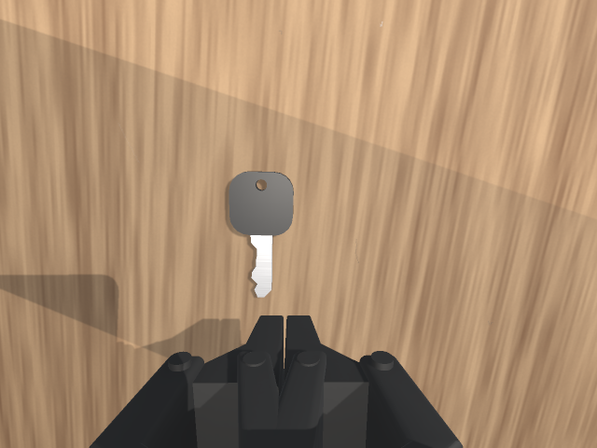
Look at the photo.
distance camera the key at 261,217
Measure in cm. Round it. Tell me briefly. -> I'd estimate 12 cm.
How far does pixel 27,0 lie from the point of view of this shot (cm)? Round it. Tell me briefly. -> Approximately 11 cm.
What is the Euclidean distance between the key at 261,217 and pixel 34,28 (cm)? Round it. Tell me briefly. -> approx 10 cm
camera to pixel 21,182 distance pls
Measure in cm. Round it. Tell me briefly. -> Somewhere near 13 cm.
